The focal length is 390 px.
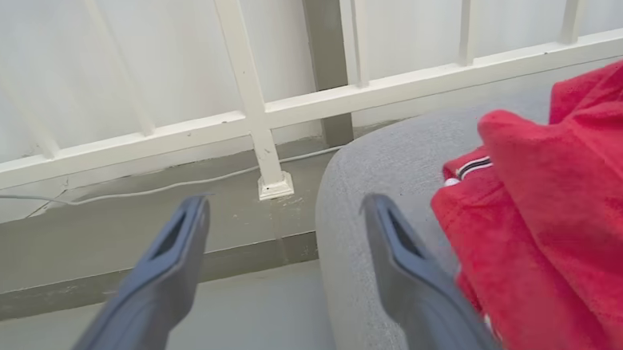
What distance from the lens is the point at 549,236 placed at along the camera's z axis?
0.17m

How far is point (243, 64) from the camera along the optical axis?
0.66 metres

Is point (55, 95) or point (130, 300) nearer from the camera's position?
point (130, 300)

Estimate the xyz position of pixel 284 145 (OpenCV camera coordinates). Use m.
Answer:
(-0.067, -0.076, 0.996)

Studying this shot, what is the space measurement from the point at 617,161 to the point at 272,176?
671 mm

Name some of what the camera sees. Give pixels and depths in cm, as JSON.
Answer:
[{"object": "seat", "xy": [367, 336], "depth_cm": 28.4}]

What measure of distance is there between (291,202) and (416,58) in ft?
1.56

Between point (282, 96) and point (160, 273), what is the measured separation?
36.12 inches

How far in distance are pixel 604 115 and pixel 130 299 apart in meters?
0.17

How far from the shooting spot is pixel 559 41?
74.9 cm

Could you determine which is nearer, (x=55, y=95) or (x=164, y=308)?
(x=164, y=308)

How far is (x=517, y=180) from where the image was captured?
17.5cm

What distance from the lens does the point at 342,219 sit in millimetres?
379

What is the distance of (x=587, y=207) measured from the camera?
15.0 cm

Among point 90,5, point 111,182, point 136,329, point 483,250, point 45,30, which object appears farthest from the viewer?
point 111,182

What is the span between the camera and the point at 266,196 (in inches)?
31.54

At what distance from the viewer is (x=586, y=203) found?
0.15 metres

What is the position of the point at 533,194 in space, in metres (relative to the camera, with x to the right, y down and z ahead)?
(0.091, 0.008, 0.168)
